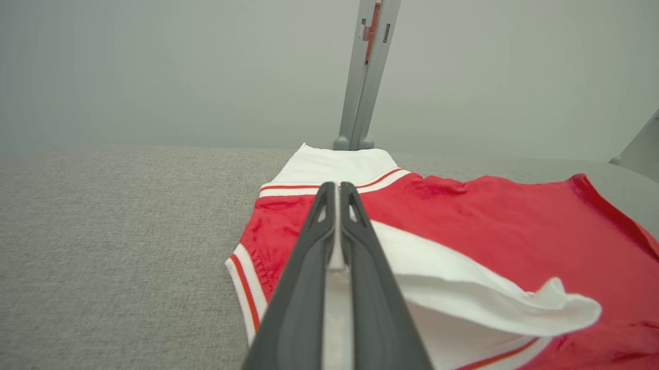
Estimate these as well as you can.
Give me the depth of the spot at (345, 138).
Options: 10.4 in | 16.2 in | 39.0 in | 25.1 in
25.1 in
Report the depth value at the spot at (590, 83).
Options: 15.4 in | 9.4 in | 41.5 in | 25.3 in
25.3 in
The spot at (465, 74) is how far from the camera?
Options: 22.8 in | 12.0 in
22.8 in
